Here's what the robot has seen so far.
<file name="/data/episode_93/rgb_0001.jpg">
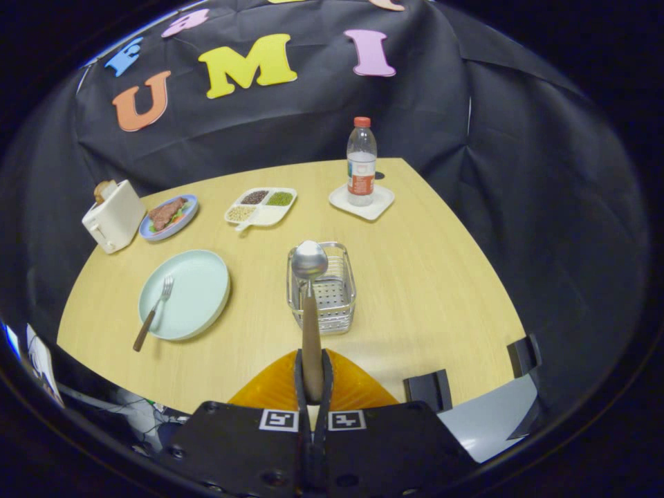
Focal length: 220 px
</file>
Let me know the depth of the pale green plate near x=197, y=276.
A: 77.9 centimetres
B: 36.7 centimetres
B
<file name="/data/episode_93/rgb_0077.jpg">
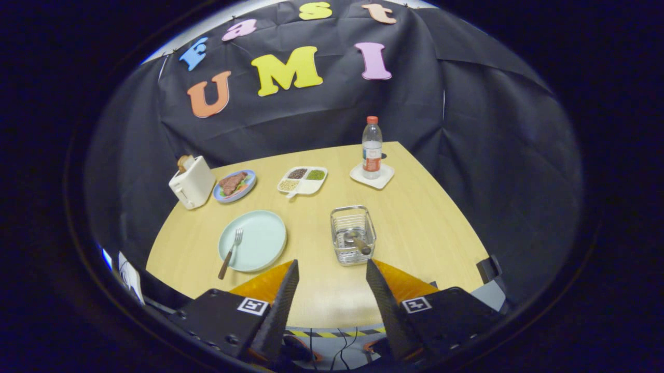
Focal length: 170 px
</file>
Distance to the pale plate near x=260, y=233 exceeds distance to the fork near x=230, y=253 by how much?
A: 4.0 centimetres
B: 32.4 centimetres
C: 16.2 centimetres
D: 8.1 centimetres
D
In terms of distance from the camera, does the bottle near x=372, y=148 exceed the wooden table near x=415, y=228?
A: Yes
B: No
A
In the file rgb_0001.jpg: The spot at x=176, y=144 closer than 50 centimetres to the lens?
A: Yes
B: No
B
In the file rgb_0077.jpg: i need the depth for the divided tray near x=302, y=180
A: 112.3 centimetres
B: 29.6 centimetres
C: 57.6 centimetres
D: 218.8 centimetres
C
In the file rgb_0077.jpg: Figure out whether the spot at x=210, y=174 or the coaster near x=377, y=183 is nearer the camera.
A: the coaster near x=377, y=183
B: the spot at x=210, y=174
A
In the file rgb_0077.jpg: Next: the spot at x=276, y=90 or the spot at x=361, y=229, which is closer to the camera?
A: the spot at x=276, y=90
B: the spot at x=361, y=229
B
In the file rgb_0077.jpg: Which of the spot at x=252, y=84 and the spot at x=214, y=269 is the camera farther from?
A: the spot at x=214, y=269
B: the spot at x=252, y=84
B
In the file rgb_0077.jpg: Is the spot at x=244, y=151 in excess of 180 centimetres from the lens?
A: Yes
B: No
B
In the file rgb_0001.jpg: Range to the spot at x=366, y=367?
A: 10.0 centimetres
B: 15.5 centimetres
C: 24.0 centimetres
C
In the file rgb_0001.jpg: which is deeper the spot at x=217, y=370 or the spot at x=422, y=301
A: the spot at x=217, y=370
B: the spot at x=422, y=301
B
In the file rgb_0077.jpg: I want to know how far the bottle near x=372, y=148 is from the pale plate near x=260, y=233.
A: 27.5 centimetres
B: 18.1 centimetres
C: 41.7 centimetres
C
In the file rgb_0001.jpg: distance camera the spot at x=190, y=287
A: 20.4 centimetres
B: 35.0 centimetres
B
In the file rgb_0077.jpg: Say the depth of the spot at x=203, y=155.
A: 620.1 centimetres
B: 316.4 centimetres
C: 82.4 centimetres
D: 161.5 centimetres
C
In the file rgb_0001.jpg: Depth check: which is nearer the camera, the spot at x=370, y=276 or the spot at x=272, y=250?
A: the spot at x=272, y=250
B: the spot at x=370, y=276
B
